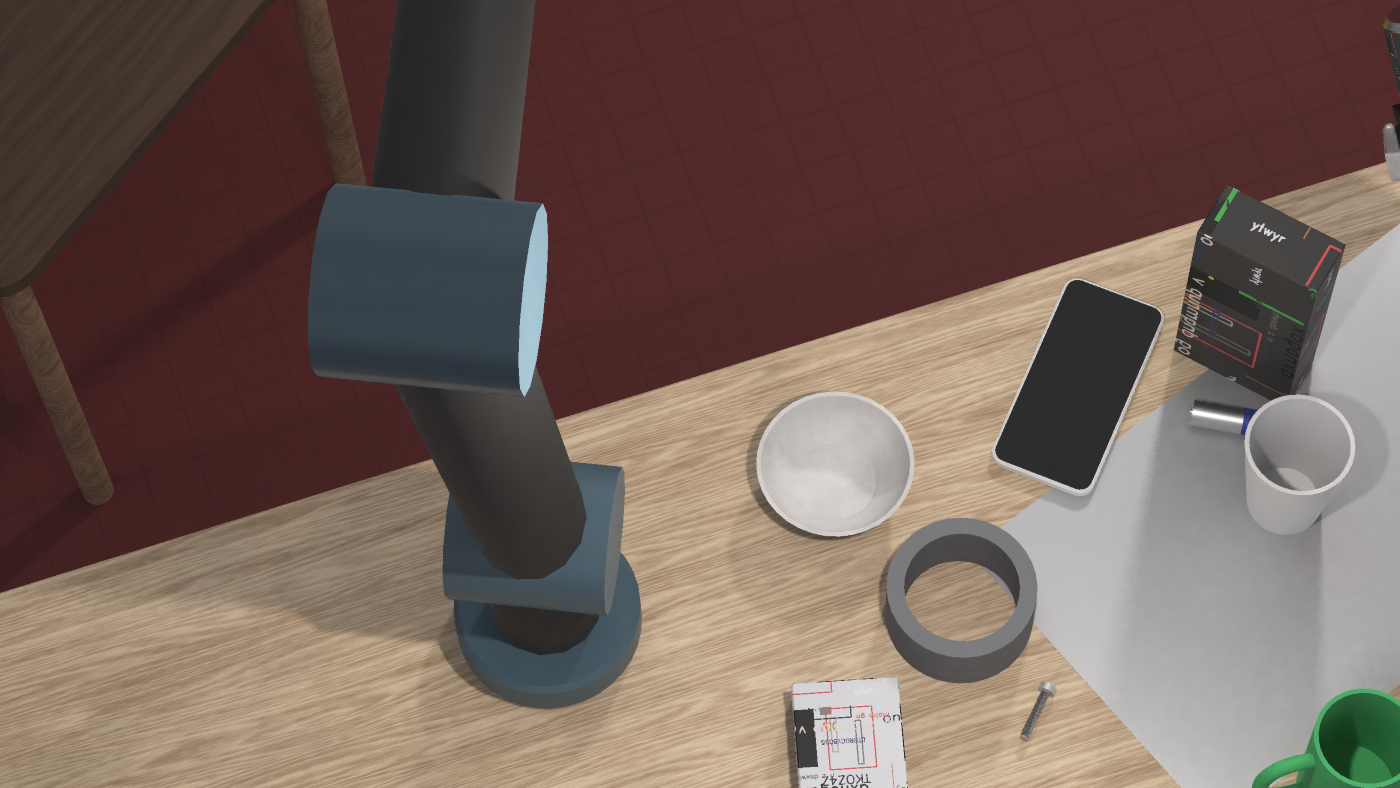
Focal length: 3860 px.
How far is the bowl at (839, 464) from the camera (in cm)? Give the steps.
Physical size ≈ 10.6 cm
Edge pixels: (756, 464), (913, 464)
Apparent size = 913 - 756 = 157 px
Distance from the camera = focal length × physical size / apparent size = 3860 × 10.6 / 157 = 260.6 cm
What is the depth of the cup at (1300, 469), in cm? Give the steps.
Physical size ≈ 9.5 cm
Edge pixels: (1300, 395), (1300, 531)
Apparent size = 531 - 395 = 136 px
Distance from the camera = focal length × physical size / apparent size = 3860 × 9.5 / 136 = 269.6 cm
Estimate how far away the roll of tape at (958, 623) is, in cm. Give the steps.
Physical size ≈ 10.9 cm
Edge pixels: (955, 682), (966, 518)
Apparent size = √((966 - 955)² + (682 - 518)²) = 164 px
Distance from the camera = focal length × physical size / apparent size = 3860 × 10.9 / 164 = 256.5 cm
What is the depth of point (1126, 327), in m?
2.655
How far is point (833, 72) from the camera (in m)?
3.679
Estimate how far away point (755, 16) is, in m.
3.706
